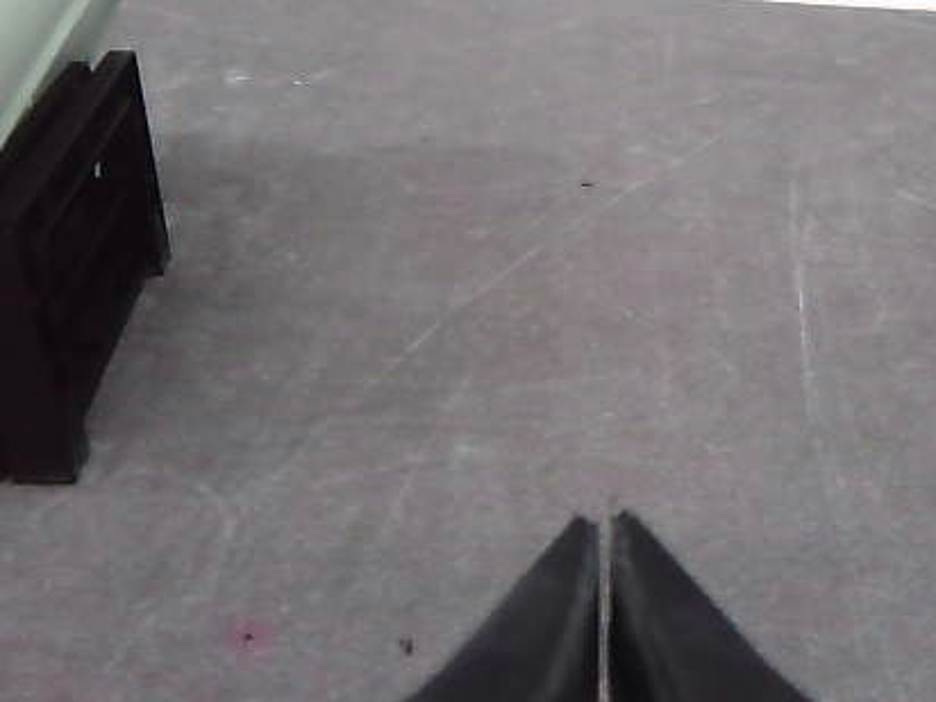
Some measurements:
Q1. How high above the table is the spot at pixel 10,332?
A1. 0.048 m

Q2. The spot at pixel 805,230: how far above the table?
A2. 0.000 m

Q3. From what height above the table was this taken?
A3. 0.205 m

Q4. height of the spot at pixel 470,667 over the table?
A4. 0.141 m

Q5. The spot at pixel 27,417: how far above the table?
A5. 0.022 m

